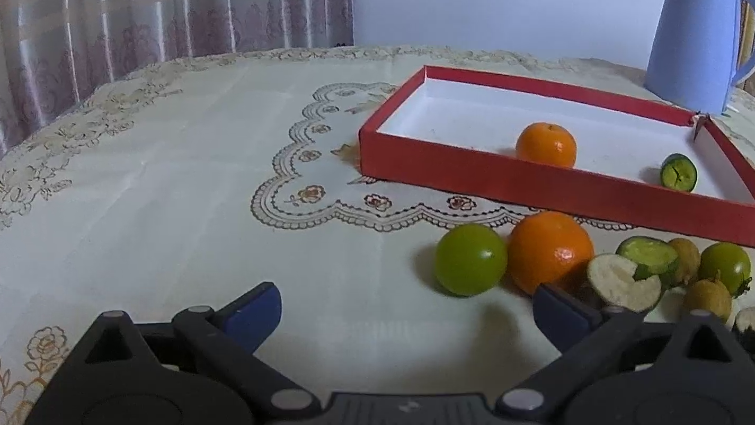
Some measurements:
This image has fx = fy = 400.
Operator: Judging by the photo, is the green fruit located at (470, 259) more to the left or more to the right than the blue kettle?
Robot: left
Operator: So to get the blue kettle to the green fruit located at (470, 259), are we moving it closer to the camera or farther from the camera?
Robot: closer
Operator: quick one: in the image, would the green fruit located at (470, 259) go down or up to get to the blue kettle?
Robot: up
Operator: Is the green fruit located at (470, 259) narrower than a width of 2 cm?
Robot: no
